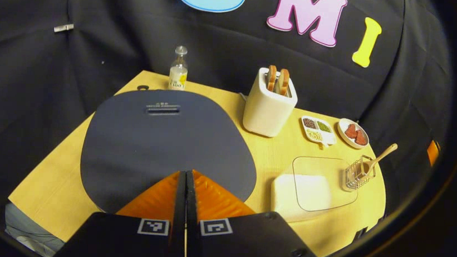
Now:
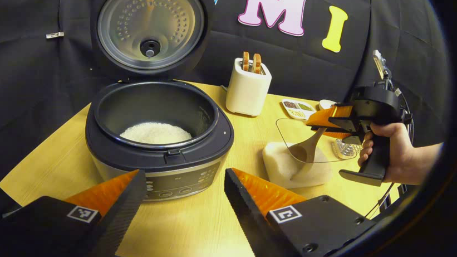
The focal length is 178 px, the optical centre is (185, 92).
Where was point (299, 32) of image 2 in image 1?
[331, 43]
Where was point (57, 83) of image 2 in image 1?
[67, 78]
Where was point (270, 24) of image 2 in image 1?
[302, 31]
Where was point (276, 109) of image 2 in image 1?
[294, 128]
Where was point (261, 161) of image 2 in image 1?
[269, 193]
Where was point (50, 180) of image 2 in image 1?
[60, 196]
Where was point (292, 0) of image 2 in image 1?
[328, 7]
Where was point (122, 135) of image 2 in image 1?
hidden
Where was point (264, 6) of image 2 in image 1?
[297, 10]
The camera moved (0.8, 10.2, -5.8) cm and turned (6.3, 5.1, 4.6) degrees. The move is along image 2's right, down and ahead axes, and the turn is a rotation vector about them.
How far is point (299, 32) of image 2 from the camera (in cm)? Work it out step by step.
In image 1: (331, 43)
Lens distortion: too large to triangulate
Estimated depth ≈ 68.8 cm
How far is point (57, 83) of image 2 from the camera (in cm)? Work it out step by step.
In image 1: (67, 78)
Lens distortion: too large to triangulate
Estimated depth ≈ 75.9 cm
